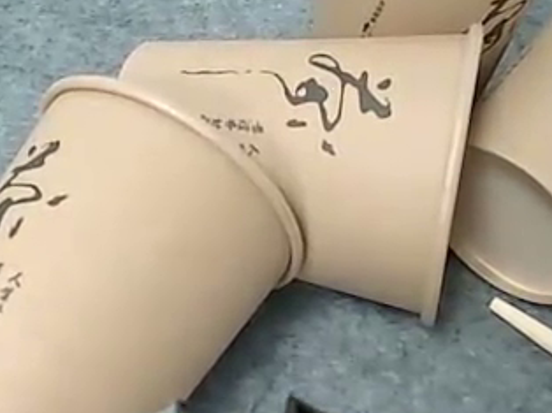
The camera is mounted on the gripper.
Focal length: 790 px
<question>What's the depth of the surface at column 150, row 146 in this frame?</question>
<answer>I'd estimate 155 mm.</answer>
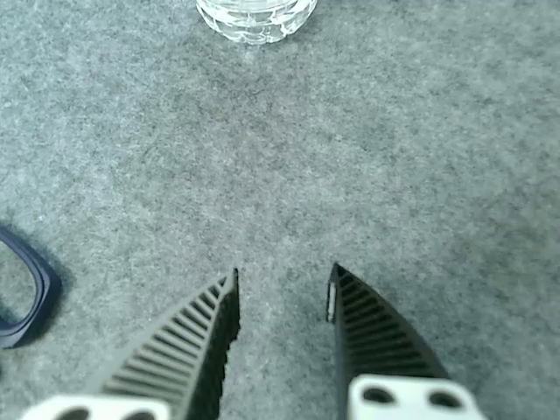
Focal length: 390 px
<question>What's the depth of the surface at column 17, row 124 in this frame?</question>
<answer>I'd estimate 180 mm.</answer>
